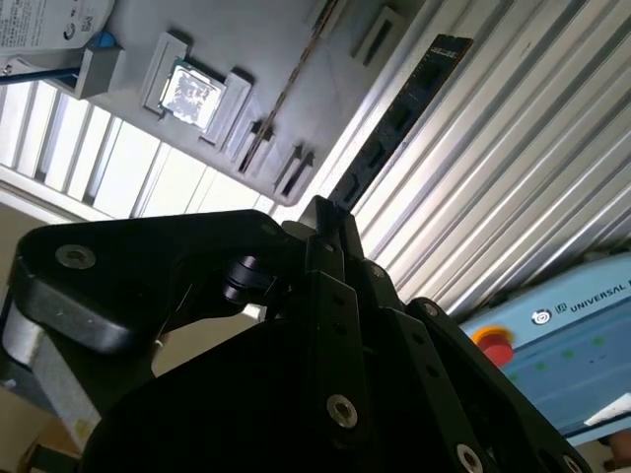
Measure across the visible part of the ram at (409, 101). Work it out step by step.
True size ≈ 6.9 cm
Endpoints: (336, 204), (456, 38)
Size in the image = √((456 − 336)² + (204 − 38)²) = 205 px
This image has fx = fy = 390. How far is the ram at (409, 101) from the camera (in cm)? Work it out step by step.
Depth = focal length × true size ÷ size in the image = 390 × 6.9 ÷ 205 = 13.1 cm
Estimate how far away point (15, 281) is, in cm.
6.7
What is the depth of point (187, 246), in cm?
8.9
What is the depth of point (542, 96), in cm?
28.4
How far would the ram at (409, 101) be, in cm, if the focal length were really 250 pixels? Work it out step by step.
Depth = focal length × true size ÷ size in the image = 250 × 6.9 ÷ 205 = 8.4 cm
